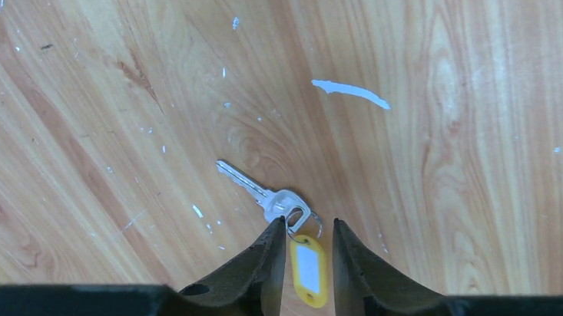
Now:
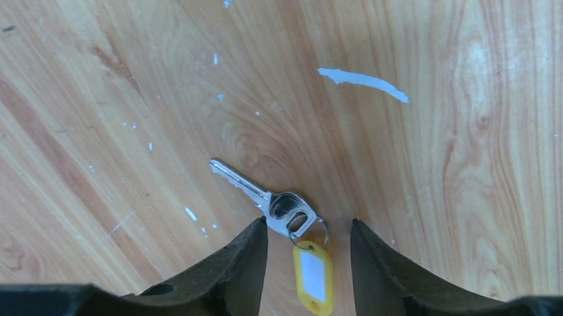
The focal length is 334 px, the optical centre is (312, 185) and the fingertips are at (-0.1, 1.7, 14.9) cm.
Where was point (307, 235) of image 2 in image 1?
[303, 230]
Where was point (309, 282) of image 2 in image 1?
[304, 275]
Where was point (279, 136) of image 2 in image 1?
[278, 139]
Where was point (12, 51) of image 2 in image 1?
[47, 65]
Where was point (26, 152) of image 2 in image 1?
[51, 154]
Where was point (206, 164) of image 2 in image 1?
[213, 165]
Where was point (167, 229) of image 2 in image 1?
[175, 226]
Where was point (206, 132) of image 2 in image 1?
[214, 136]
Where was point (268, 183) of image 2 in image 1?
[268, 182]
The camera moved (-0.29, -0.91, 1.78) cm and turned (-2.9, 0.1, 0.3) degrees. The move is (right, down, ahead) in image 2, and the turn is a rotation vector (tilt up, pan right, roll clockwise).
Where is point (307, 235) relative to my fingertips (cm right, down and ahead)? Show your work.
Same point in image 1: (303, 230)
Lens distortion: small
Corrected for the turn = (303, 230) rotated by (2.9, -0.1, -0.3) degrees = (303, 213)
Shift in y = 213 - 235 = -22 px
Pixels from centre = 213 - 185 = 28 px
Depth = (focal length * move down - pixels from centre * move ahead) / shift = (334 * (-0.91) - 28 * 1.78) / (-22) = (-303.94 - 49.84) / (-22) = -353.78 / (-22) = 16.1 cm
Right of the camera = (x - centre x) * depth / focal length = (307 - 312) * 16.1 / 334 = -0.2 cm
Down from the camera = (y - centre y) * depth / focal length = (235 - 185) * 16.1 / 334 = 2.4 cm
Offset = (right, down, depth) - fingertips = (-0.2, 2.4, 16.1) - (-0.1, 1.7, 14.9) = (-0.1, 0.7, 1.2) cm
Between the fingers? maybe
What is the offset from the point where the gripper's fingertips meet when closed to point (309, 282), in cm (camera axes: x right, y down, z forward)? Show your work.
Same point in image 1: (304, 275)
Lens distortion: small
Corrected for the turn = (304, 275) rotated by (2.9, -0.1, -0.3) degrees = (304, 257)
Shift in y = 257 - 282 = -25 px
Pixels from centre = 257 - 185 = 72 px
Depth = (focal length * move down - pixels from centre * move ahead) / shift = (334 * (-0.91) - 72 * 1.78) / (-25) = (-303.94 - 128.16) / (-25) = -432.1 / (-25) = 17.3 cm
Right of the camera = (x - centre x) * depth / focal length = (309 - 312) * 17.3 / 334 = -0.2 cm
Down from the camera = (y - centre y) * depth / focal length = (282 - 185) * 17.3 / 334 = 5.0 cm
Offset = (right, down, depth) - fingertips = (-0.2, 5.0, 17.3) - (-0.1, 1.7, 14.9) = (-0.1, 3.3, 2.4) cm
Between the fingers? no
